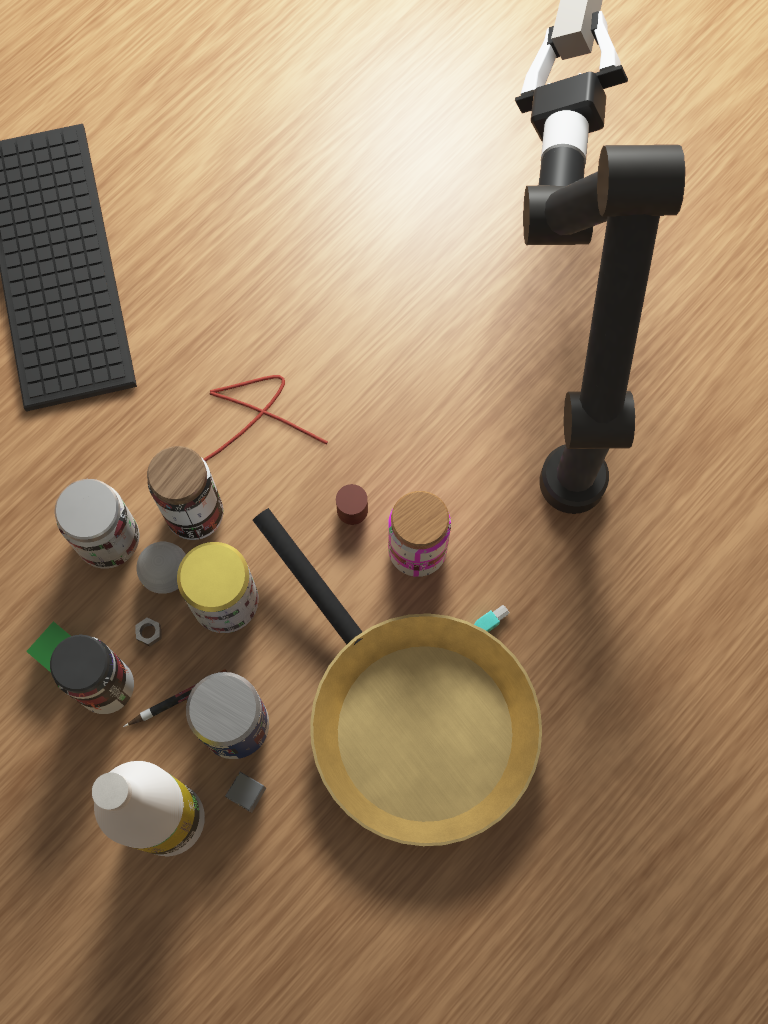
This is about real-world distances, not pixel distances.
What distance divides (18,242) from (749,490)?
904 millimetres

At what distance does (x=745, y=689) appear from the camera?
1396mm

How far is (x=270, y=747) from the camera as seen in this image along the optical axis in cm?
137.8

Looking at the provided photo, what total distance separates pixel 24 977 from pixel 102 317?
72.7 centimetres

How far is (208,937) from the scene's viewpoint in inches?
51.96

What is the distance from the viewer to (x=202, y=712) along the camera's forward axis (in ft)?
4.20

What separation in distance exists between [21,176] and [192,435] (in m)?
0.40

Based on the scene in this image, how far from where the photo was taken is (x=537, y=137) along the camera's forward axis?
1604 mm

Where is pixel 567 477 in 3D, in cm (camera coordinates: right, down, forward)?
(19.8, -3.7, 139.9)

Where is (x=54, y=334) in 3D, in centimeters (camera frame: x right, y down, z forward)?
(-38.3, -20.6, 150.6)

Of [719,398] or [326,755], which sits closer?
[326,755]

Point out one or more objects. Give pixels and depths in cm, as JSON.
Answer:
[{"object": "jar", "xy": [91, 674], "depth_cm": 126.5}]

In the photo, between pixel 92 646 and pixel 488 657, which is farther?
pixel 488 657

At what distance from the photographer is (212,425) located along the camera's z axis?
1489 millimetres

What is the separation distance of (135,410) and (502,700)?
53.4 centimetres

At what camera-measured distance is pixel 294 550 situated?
1376 millimetres

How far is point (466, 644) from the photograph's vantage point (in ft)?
4.56

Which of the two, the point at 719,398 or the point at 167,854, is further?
the point at 719,398
